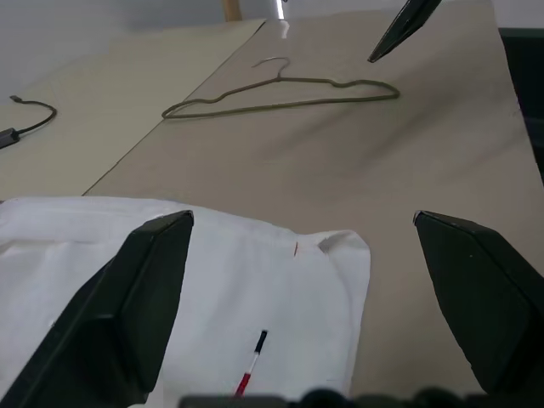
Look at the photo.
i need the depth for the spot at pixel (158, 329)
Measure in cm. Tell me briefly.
Maybe 7.5 cm.
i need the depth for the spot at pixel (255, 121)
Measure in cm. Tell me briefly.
Maybe 37.1 cm.
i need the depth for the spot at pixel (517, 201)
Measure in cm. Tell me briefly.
Maybe 22.7 cm.
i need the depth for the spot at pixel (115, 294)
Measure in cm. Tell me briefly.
Maybe 6.2 cm.
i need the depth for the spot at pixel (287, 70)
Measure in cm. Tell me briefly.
Maybe 46.3 cm.
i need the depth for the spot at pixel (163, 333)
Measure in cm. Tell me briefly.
Maybe 7.8 cm.
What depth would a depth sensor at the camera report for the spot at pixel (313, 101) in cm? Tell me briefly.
Estimated at 37.6 cm.
